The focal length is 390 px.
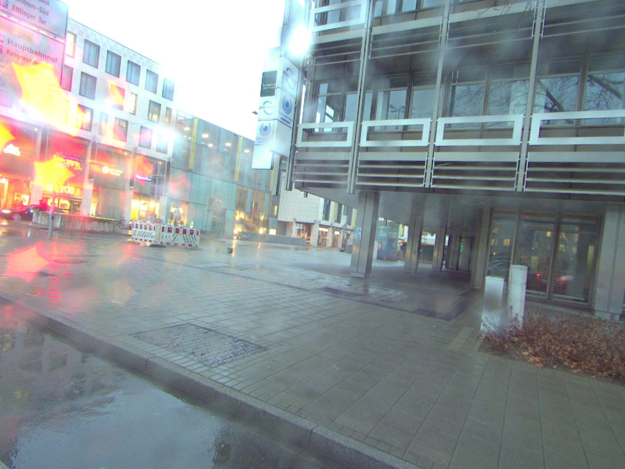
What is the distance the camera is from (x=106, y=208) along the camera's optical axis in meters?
50.4

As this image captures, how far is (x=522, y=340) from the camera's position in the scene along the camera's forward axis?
22.3 ft

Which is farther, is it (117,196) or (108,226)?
(117,196)

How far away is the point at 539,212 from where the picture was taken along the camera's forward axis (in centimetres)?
1395

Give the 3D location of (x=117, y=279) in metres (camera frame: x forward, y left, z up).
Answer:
(8.60, 4.33, -0.96)

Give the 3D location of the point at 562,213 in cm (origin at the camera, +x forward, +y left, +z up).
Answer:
(1354, -880, 71)

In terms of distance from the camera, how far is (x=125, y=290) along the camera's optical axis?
7378mm

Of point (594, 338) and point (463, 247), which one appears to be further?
point (463, 247)

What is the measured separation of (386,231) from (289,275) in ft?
103

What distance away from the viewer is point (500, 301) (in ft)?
24.1

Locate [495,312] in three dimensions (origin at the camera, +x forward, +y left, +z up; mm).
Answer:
(7332, -3512, -1445)

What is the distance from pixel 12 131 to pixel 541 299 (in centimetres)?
5031

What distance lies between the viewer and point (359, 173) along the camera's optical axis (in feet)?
42.2

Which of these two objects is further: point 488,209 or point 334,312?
point 488,209

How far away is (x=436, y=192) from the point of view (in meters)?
12.6

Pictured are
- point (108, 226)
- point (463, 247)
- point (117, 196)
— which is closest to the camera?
point (108, 226)

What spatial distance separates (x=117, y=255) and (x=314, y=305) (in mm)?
8566

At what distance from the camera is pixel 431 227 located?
2954 cm

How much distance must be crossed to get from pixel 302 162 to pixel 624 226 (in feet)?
33.4

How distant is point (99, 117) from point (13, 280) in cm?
538

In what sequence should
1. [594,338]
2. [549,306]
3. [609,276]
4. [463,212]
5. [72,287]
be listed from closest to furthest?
[594,338], [72,287], [609,276], [549,306], [463,212]

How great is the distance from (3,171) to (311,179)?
141 ft

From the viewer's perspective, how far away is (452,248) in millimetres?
33944
